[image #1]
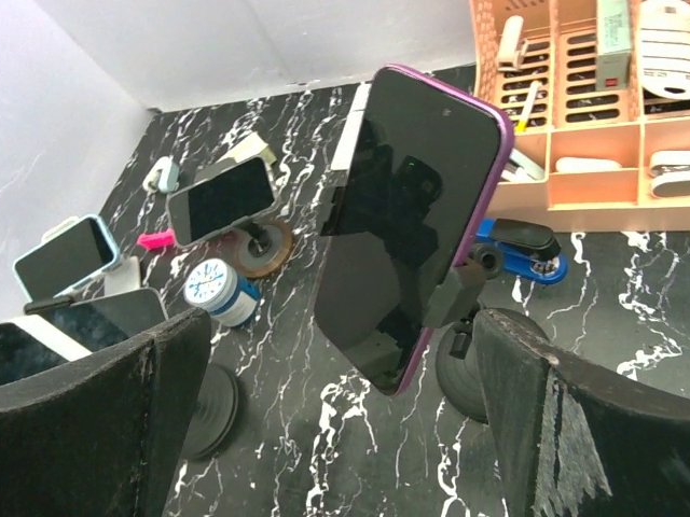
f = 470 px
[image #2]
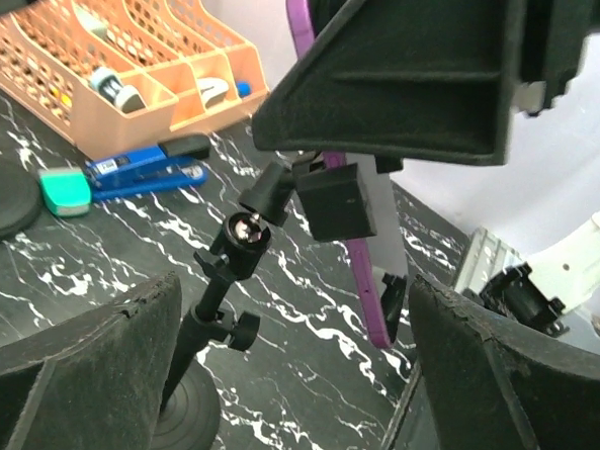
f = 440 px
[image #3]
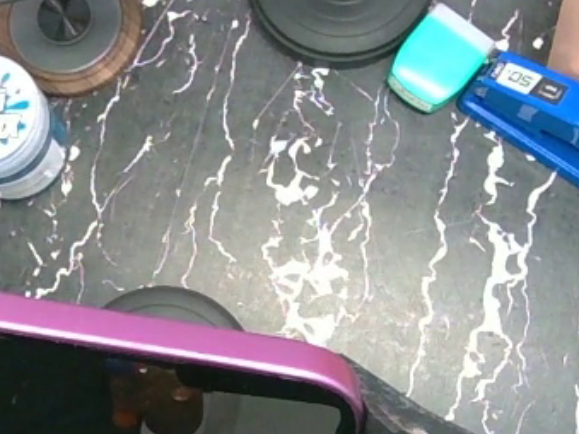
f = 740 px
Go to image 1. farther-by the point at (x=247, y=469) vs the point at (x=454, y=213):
326 millimeters.
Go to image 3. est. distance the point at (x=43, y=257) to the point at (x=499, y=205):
272 millimeters.
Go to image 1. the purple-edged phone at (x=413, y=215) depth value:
192 millimeters.
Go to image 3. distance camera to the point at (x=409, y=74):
454 millimeters.
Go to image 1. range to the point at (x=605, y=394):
75 millimeters.
